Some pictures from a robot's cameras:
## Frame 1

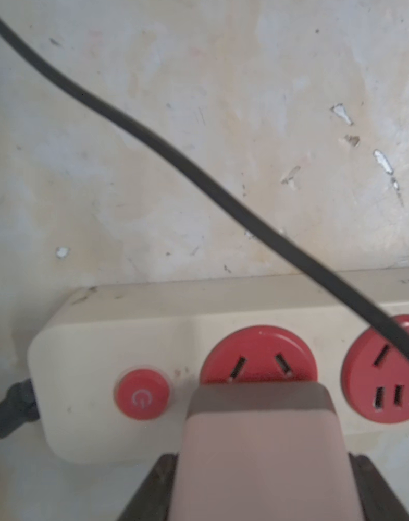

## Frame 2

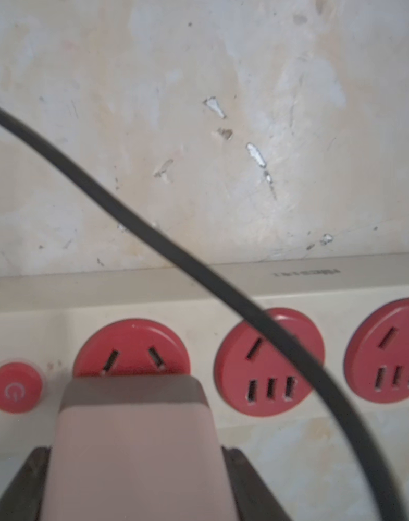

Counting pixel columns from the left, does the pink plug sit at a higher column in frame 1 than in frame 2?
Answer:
yes
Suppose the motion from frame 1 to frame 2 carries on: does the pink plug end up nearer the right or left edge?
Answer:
left
